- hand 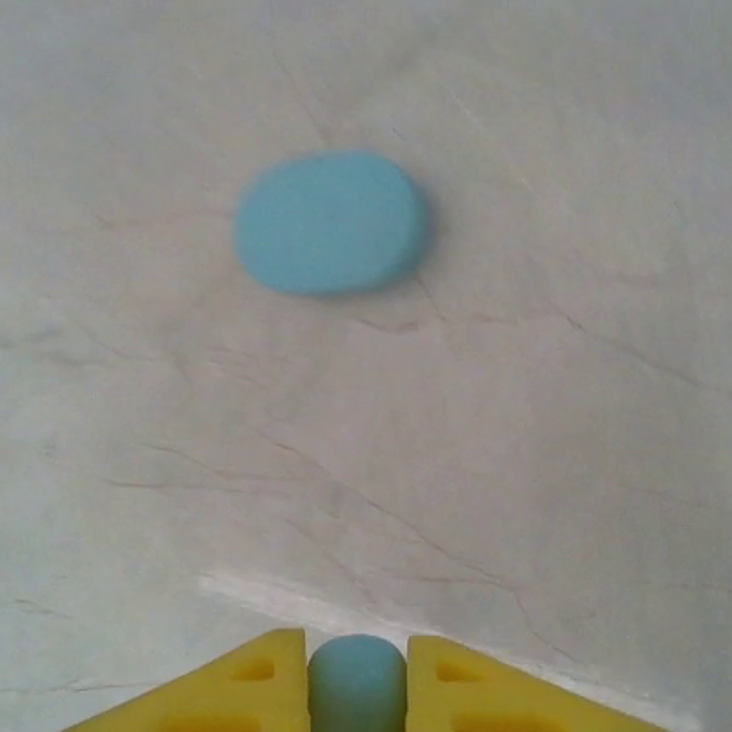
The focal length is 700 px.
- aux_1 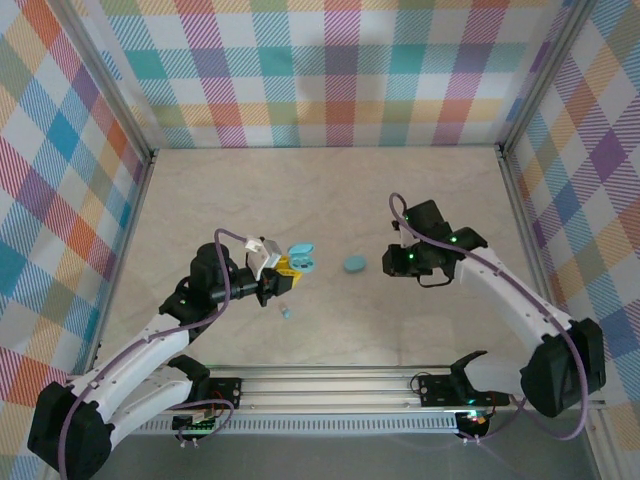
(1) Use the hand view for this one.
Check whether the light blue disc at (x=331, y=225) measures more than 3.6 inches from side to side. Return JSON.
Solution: {"answer": false}
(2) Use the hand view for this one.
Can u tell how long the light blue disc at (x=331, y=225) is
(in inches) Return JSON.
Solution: {"answer_in": 2.4}
